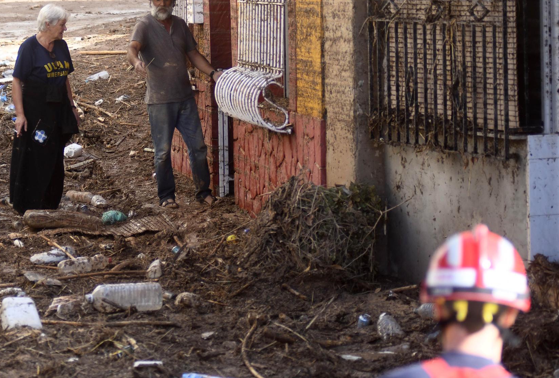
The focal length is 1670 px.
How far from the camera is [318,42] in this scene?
13256mm

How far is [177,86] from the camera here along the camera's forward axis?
57.0 feet

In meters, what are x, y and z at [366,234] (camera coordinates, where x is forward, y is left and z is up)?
(11.95, -0.62, -0.33)

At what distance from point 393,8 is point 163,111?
630 centimetres

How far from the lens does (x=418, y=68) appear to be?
11.3 metres

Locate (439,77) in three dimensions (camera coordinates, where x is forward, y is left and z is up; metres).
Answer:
(10.95, -1.05, 0.73)

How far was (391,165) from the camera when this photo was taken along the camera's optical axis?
12.6m

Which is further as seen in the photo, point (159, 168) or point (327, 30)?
point (159, 168)

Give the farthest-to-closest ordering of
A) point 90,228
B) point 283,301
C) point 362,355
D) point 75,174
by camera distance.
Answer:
point 75,174, point 90,228, point 283,301, point 362,355

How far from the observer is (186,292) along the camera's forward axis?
12.1m

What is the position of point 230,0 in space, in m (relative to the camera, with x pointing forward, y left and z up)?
(16.77, 0.49, 1.89)

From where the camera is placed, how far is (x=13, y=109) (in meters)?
25.2

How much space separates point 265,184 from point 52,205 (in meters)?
2.58

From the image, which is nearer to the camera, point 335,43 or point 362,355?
point 362,355

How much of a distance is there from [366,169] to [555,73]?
3275mm

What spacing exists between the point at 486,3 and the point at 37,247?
641 centimetres

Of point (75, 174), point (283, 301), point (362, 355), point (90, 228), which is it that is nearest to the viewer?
point (362, 355)

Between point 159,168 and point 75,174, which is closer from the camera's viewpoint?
point 159,168

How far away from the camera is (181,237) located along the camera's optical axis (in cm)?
1566

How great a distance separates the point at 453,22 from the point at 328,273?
7.43ft

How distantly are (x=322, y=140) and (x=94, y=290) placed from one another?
2.70 metres

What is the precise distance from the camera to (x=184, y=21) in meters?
17.7

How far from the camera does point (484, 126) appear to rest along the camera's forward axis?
395 inches
